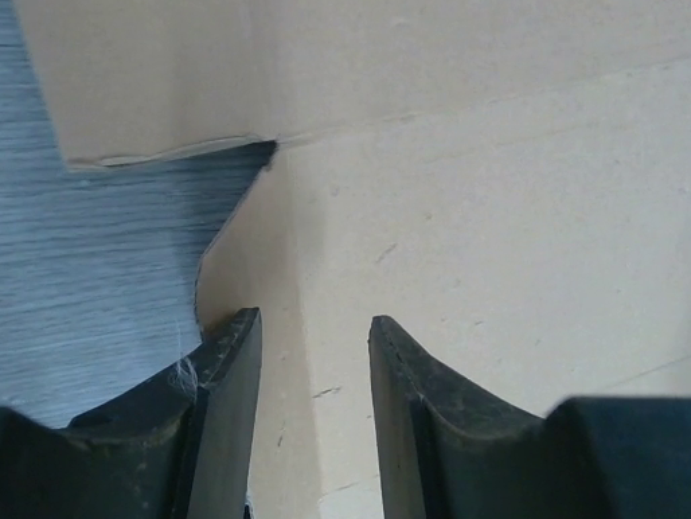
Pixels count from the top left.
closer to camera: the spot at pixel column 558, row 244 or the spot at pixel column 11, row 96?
spot at pixel column 11, row 96
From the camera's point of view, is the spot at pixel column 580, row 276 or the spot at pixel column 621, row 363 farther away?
spot at pixel column 621, row 363
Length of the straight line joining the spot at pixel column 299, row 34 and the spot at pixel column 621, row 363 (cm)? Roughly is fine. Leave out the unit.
25
